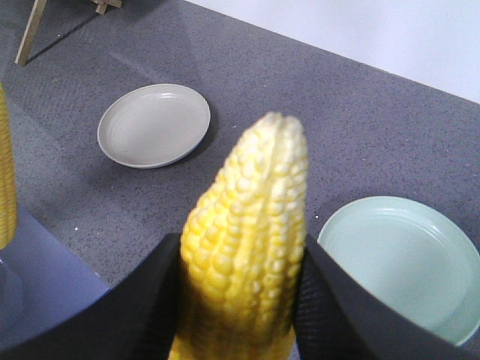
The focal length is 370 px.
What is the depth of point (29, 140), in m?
0.714
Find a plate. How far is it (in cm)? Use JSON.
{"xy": [157, 123], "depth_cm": 69.9}
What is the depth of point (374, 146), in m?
0.606
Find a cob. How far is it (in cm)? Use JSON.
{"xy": [242, 240], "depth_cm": 9.9}
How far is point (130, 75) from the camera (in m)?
0.802
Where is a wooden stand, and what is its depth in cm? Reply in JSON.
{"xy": [31, 26], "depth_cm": 86.2}
